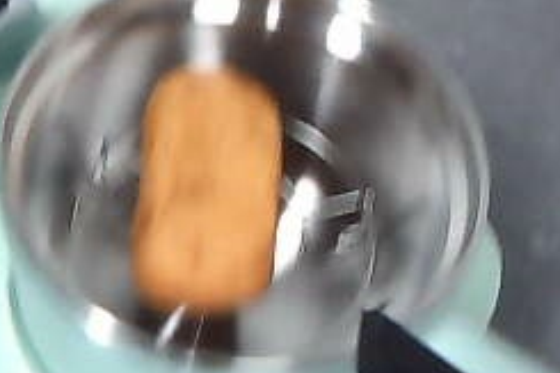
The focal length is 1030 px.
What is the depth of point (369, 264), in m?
0.35
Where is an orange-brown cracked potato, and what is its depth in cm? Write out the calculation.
Position in the image: (202, 241)
Edge pixels: (139, 184), (278, 198)
Span in pixels = √((278 - 139)² + (198 - 184)²) = 140 px
Real span ≈ 4.4 cm
Depth = focal length × real span / span in pixels = 1030 × 4.4 / 140 = 32.4 cm
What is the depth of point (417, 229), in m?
0.34
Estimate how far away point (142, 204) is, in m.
0.33
